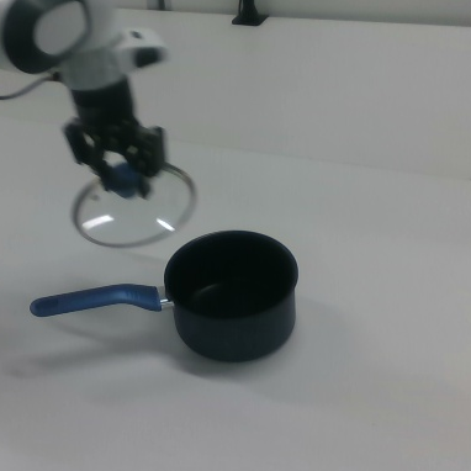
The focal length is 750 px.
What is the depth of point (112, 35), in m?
0.842
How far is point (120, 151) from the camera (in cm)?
92.9
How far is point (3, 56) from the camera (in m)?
0.755
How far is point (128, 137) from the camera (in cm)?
91.6
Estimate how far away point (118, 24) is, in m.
0.854
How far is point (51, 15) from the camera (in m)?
0.750
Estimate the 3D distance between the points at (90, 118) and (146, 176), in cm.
11.1
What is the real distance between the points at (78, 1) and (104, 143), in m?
0.221
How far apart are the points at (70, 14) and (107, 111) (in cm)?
15.1
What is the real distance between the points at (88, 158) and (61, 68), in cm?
16.0
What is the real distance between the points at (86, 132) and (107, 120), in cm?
6.7
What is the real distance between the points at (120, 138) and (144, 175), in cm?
6.0
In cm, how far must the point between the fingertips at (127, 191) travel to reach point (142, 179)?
4.6
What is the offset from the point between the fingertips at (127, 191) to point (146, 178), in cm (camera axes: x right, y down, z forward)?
2.4, -1.8, -4.3
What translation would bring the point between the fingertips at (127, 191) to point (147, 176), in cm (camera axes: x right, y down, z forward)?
2.6, -2.0, -4.2
